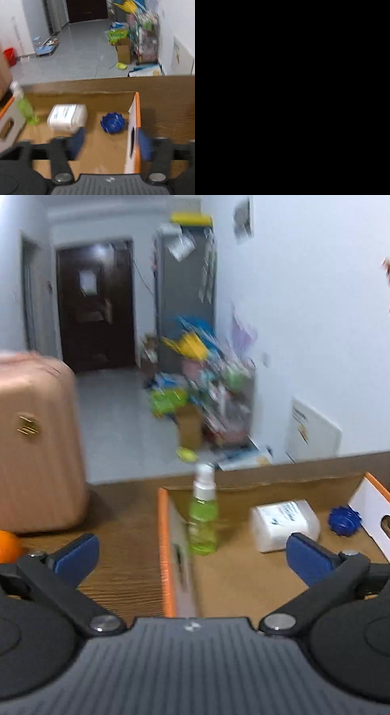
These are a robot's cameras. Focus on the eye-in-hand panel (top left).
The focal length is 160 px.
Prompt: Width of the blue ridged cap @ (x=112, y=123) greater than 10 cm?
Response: No

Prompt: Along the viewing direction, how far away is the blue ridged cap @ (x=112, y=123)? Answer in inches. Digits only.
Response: 13.9

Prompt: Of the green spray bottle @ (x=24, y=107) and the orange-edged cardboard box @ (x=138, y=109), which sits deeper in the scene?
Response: green spray bottle

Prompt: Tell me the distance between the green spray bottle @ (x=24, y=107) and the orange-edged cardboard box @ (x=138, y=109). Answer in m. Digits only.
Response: 0.272

